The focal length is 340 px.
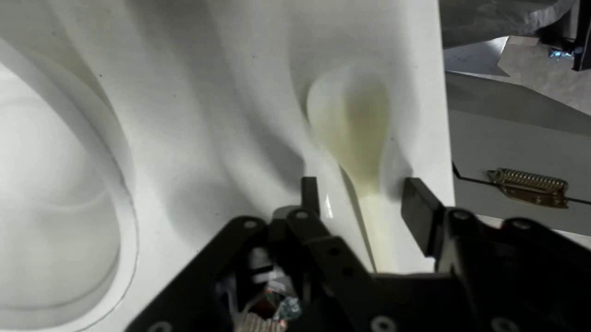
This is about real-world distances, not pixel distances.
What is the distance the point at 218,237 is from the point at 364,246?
10.2cm

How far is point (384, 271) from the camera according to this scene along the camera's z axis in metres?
0.193

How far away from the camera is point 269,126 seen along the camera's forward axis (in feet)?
0.529

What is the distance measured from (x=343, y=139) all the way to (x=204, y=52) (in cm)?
7.3

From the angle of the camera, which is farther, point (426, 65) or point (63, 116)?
point (426, 65)

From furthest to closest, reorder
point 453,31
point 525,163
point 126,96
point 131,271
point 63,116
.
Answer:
point 453,31 > point 525,163 > point 126,96 > point 131,271 > point 63,116

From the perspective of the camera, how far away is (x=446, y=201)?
0.170m

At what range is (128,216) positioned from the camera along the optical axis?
0.126 meters

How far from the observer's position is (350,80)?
0.148 meters

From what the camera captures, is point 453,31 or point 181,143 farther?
point 453,31

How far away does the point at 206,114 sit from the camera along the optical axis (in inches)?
6.36

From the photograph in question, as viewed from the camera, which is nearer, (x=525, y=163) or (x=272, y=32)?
(x=272, y=32)

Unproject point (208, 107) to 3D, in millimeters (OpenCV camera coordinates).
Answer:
(-43, -28, 160)

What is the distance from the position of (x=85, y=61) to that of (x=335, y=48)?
11.4 cm

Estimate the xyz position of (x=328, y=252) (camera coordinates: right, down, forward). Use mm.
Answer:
(9, 24, 97)

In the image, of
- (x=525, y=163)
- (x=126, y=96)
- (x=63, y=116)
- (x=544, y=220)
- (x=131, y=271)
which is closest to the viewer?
(x=63, y=116)

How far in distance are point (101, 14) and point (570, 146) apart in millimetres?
434

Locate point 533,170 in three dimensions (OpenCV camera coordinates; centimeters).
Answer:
(19.8, 0.3, 28.6)

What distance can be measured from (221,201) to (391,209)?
9.0 centimetres

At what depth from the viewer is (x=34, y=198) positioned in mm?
188

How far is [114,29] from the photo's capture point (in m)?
0.148

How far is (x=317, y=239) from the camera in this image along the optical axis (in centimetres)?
10.4

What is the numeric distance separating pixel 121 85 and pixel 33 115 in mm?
52
